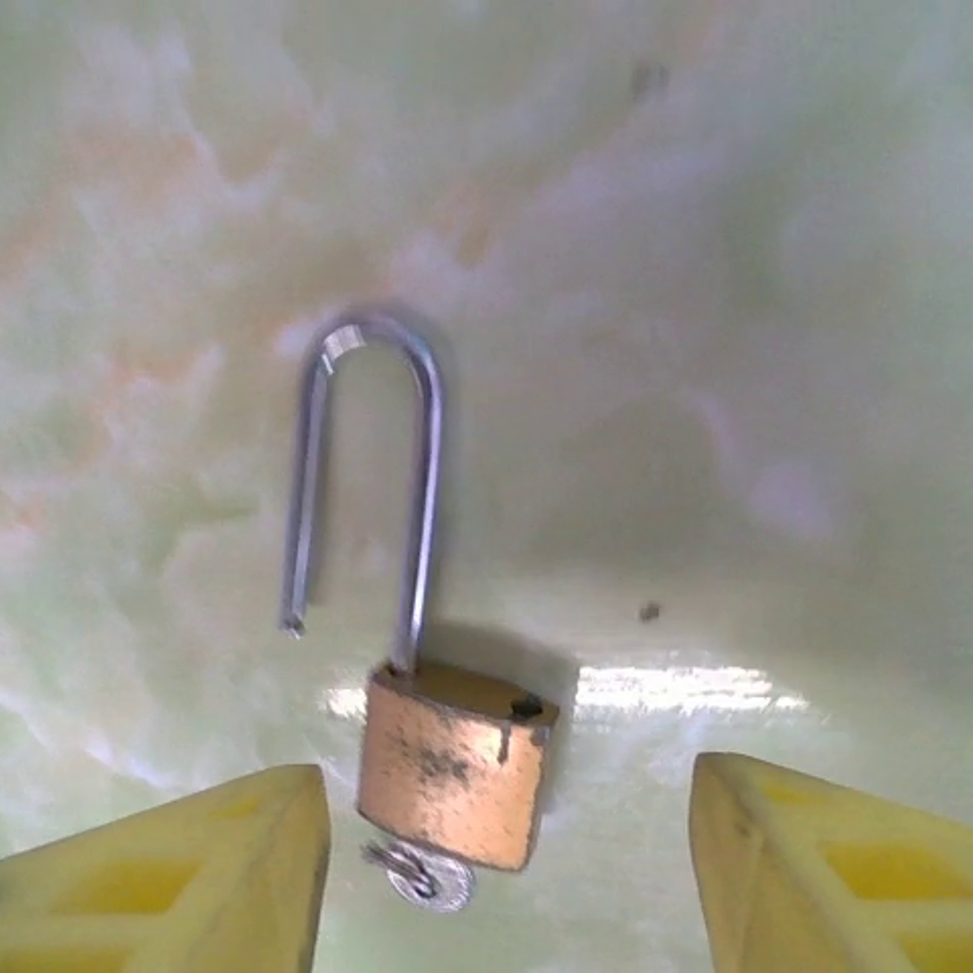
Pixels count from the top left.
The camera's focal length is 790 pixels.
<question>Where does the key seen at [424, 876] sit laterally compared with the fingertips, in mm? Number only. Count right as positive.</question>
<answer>-14</answer>
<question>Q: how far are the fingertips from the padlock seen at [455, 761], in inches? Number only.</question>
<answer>1.1</answer>
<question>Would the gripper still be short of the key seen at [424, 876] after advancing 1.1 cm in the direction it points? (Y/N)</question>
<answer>Y</answer>
